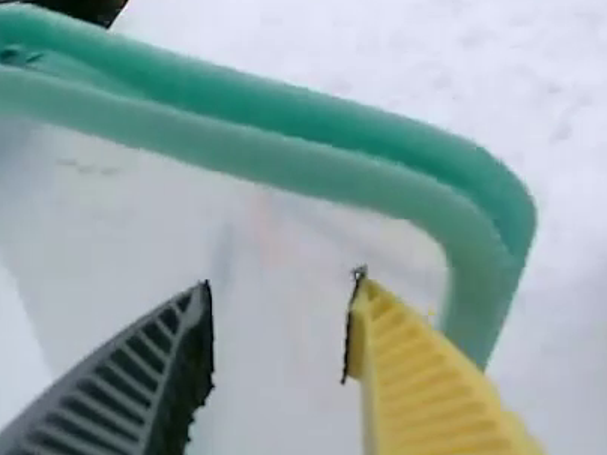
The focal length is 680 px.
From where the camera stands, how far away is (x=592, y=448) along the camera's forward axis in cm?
24.5

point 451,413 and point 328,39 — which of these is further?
point 328,39

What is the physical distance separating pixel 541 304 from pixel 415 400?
7.46 inches

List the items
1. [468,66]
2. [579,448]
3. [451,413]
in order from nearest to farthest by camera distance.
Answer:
[451,413] → [579,448] → [468,66]

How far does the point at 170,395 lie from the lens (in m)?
0.10

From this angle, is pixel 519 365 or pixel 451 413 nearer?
pixel 451 413

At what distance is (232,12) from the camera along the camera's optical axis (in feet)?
1.73

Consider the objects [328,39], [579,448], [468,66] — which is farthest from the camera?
[328,39]

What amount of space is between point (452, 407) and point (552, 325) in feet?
0.61

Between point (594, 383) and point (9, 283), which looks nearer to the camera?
point (594, 383)

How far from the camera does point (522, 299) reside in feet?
0.94

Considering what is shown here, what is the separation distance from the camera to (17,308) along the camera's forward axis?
0.47 m

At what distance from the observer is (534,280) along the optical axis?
287mm

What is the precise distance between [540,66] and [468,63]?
3.9 centimetres

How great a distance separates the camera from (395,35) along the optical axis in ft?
1.35

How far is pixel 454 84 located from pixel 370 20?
0.311ft

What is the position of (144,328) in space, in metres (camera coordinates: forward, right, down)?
(0.114, -0.027, 0.017)

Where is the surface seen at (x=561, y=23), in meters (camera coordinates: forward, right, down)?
(0.351, 0.131, -0.104)

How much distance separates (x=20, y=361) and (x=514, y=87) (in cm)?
34.2

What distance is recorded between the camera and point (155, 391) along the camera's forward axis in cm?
10.2

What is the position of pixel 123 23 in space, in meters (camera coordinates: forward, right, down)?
(0.620, -0.168, -0.191)

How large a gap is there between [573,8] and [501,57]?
4.2 cm

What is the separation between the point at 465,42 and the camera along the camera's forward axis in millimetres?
379
